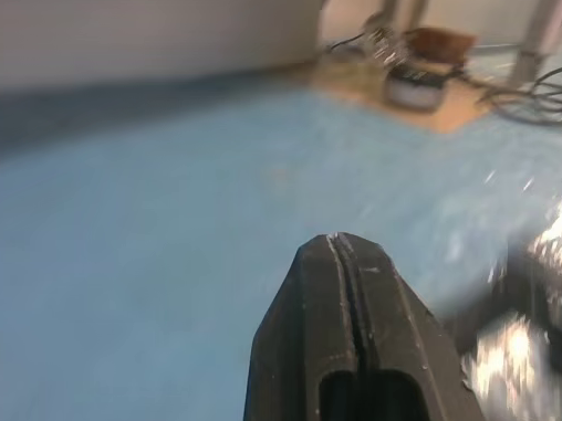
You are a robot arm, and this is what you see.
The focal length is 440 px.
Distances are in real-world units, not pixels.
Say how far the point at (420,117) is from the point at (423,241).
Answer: 32.4cm
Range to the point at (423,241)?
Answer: Close to 31.8cm.
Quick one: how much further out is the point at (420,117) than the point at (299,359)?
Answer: I'd say 53.1cm.
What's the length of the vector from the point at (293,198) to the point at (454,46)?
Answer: Around 65.3cm, point to point.
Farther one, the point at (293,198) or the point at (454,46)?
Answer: The point at (454,46) is further.
